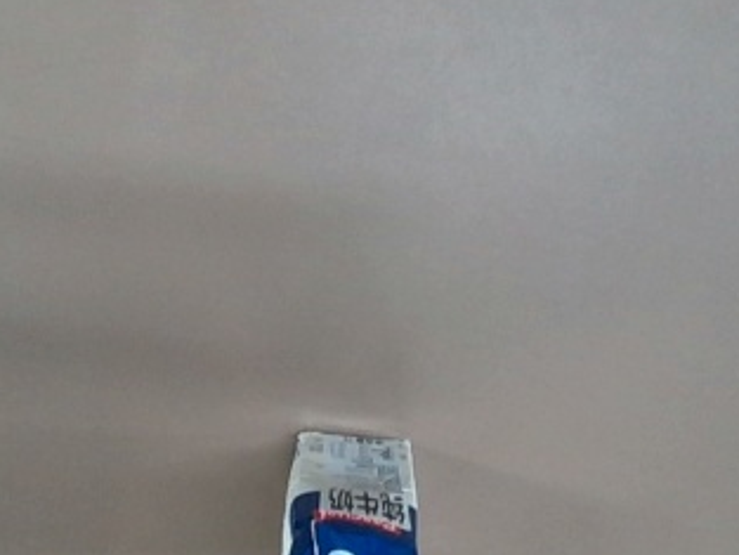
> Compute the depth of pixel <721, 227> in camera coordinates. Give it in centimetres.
59.4cm.
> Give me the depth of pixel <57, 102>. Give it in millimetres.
575mm.
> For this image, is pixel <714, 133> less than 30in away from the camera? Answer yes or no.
Yes.
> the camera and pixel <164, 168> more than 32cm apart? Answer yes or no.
Yes.
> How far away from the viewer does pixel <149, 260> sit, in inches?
23.3in.
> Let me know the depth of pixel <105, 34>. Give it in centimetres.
56.9cm.
